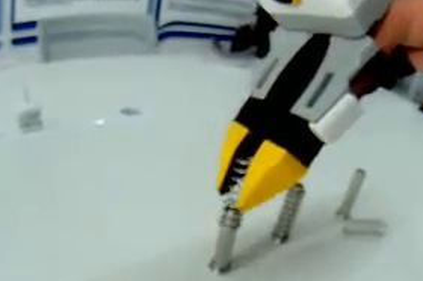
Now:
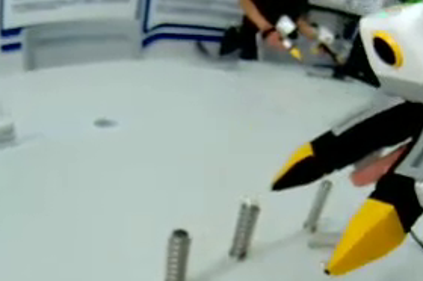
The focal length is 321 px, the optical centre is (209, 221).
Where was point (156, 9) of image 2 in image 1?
[167, 7]
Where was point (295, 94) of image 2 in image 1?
hidden
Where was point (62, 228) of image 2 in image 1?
[86, 213]
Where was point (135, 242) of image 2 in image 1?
[163, 228]
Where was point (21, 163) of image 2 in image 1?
[40, 149]
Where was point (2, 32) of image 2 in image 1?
[13, 26]
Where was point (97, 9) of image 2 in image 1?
[109, 5]
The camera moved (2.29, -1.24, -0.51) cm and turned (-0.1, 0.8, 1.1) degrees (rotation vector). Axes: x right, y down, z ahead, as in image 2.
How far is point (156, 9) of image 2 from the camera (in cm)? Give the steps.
Same point in image 1: (167, 7)
Lens distortion: too large to triangulate
Depth by eye ≈ 192.5 cm
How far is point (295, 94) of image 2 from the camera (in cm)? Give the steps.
Same point in image 1: hidden, so can't triangulate
Depth by eye ≈ 87.5 cm
